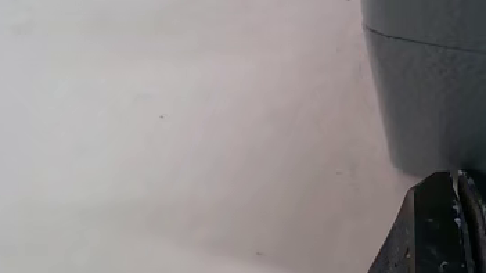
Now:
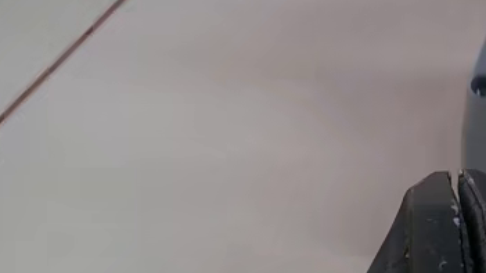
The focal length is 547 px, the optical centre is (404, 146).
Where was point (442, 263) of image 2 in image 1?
on the gripper
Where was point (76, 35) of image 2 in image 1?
out of view
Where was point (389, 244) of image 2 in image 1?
on the gripper
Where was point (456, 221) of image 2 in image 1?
on the gripper
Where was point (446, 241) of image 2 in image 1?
on the gripper
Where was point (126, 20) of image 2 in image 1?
out of view
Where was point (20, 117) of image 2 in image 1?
out of view
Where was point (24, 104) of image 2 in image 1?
out of view
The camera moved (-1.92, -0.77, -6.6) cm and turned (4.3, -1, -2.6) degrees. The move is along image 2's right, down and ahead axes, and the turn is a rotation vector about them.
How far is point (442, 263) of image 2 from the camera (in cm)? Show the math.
Same point in image 1: it moves with the camera, so can't triangulate
Depth ≈ 6.8 cm
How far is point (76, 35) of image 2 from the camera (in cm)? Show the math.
Same point in image 1: out of view, so can't triangulate
Depth ≈ 23.0 cm
